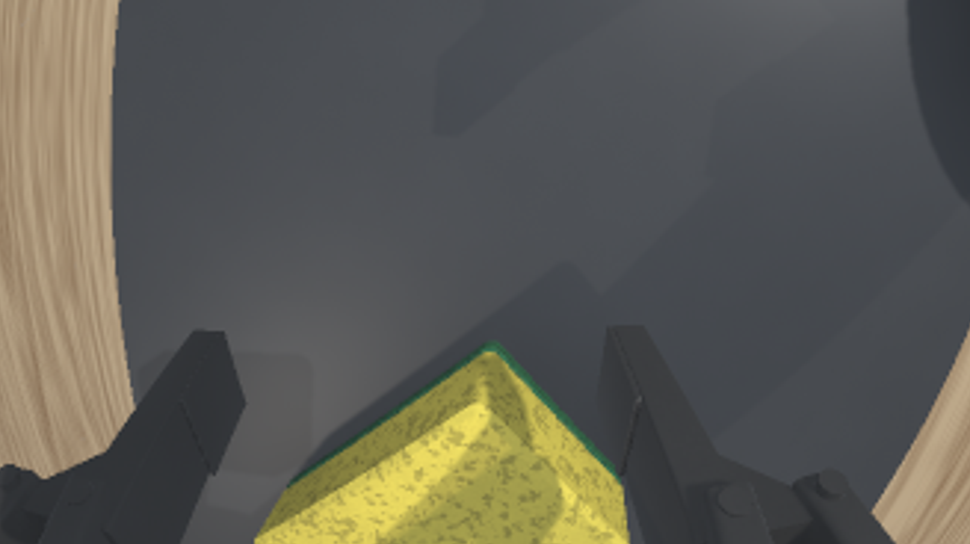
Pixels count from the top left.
Is the fingertip distance to the sponge shorter than 6 inches? Return JSON. Answer: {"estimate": true}
Project the fingertip-to-point at column 193, row 211 vector onto the approach axis: how long is it? (Unit: inches) Return JSON. Answer: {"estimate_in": 2.8}
What's the sideways correction so the jaws line up with the point at column 193, row 211? (Unit: inches) Return JSON. Use signs: + is right. Answer: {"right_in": -3.0}
Up or down, in the image from the gripper's camera, to point the fingers at the point at column 669, row 28? Return JSON. Answer: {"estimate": "up"}
Is the point at column 669, row 28 still farther away than 4.4 inches along the line the tool tip is pointing? Return JSON. Answer: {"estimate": false}
